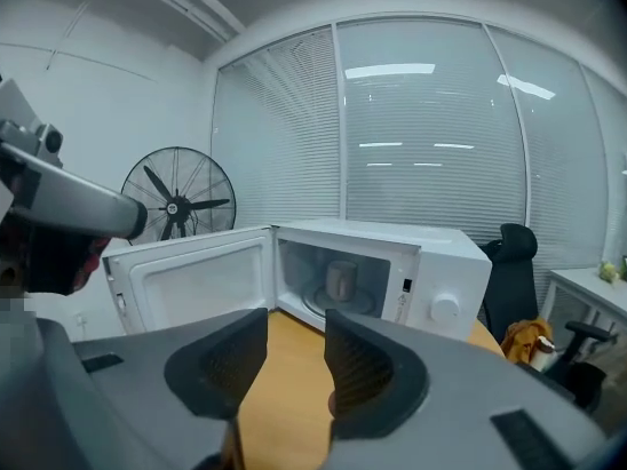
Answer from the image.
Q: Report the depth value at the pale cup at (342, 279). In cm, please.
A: 41.6 centimeters
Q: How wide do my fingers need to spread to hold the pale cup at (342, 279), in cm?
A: 7.7 centimeters
